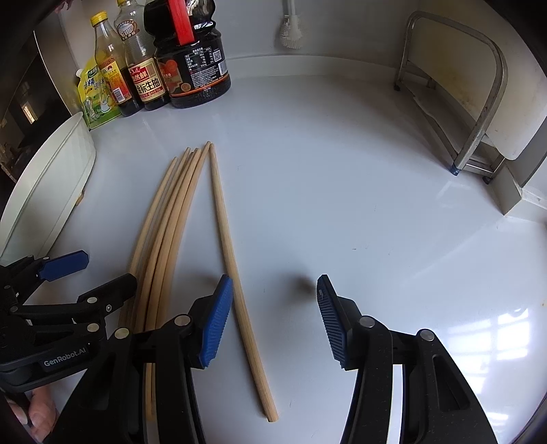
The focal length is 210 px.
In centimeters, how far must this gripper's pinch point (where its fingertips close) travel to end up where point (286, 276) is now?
1.1

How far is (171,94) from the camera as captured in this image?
0.24 meters

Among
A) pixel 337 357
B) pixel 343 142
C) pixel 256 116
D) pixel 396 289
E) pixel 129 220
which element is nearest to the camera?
pixel 337 357

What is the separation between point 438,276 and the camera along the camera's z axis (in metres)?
0.12

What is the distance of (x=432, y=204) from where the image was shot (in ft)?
0.49

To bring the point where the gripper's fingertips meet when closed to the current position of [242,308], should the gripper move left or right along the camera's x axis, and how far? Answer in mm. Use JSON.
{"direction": "left", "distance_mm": 21}

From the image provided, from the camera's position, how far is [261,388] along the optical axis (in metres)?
0.10

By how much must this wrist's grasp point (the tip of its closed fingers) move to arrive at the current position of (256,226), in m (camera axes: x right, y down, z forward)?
(-0.014, -0.041, 0.021)

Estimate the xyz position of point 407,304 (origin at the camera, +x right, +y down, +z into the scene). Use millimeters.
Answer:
(89, 48, 115)

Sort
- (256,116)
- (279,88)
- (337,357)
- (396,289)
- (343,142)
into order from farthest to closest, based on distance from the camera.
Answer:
(279,88) → (256,116) → (343,142) → (396,289) → (337,357)

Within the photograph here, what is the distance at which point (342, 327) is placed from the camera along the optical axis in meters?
0.07

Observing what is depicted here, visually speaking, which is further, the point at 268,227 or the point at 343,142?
the point at 343,142

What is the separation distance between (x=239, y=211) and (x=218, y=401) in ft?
0.45

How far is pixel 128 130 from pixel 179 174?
0.672 ft

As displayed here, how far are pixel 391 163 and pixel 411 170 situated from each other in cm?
2.3

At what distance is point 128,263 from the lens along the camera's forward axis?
0.471 ft

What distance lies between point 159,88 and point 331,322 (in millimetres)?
383

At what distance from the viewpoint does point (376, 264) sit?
13.0 centimetres

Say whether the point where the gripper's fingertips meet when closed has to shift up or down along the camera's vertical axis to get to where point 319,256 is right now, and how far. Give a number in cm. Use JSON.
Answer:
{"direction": "up", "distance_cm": 2.1}

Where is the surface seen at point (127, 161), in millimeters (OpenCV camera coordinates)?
(-191, -93, 211)

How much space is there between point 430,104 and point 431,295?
26.9 cm

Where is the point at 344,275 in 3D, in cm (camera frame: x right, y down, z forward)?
(4.5, 2.8, 13.0)

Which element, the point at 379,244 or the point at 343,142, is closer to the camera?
the point at 379,244

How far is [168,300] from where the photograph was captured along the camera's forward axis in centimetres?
12.8

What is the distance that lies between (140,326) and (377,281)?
0.17 m

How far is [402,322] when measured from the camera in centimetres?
11.0
